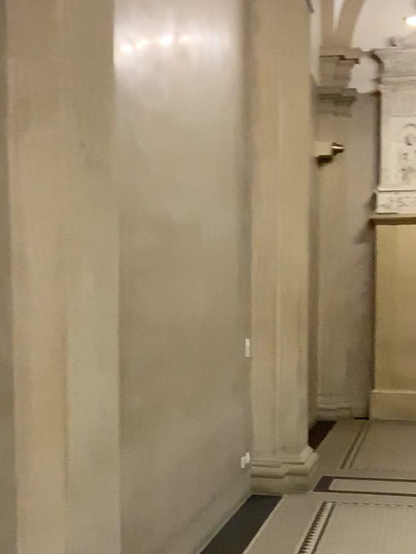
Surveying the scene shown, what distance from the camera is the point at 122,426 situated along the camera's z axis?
13.5ft

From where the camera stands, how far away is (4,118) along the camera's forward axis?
113 inches

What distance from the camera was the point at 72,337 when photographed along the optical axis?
3057 millimetres

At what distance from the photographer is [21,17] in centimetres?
294

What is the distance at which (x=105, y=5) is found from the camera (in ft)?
11.1

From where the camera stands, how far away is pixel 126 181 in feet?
13.6

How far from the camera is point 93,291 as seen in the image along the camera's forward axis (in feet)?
10.5

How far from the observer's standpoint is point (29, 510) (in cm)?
289
